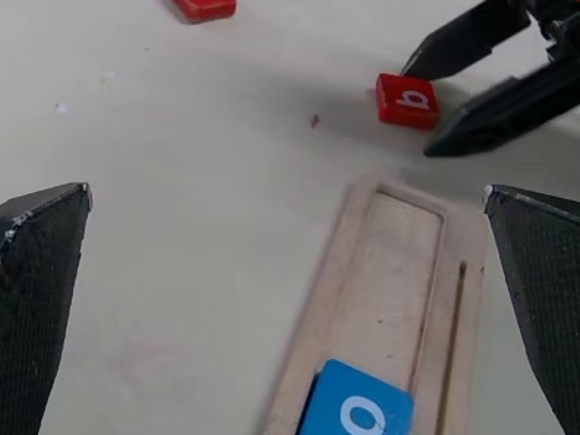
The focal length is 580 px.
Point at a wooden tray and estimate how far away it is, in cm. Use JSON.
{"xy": [393, 306], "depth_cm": 21.0}
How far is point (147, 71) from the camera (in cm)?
28.5
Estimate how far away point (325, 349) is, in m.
0.193
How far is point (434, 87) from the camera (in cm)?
32.1
